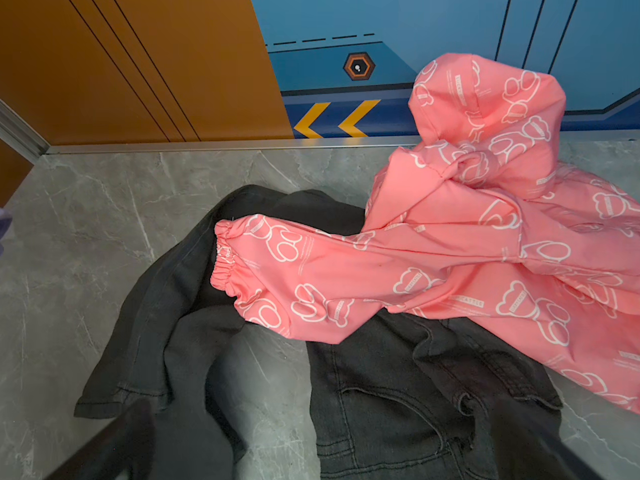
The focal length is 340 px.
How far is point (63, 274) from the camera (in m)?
0.547
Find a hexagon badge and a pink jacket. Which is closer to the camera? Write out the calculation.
Hexagon badge: at (358, 65), depth ≈ 50.4 cm
Pink jacket: at (499, 237), depth ≈ 27.5 cm
Depths: 27.5 < 50.4
Closer: pink jacket
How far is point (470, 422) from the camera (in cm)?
31.8
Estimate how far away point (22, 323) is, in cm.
51.3
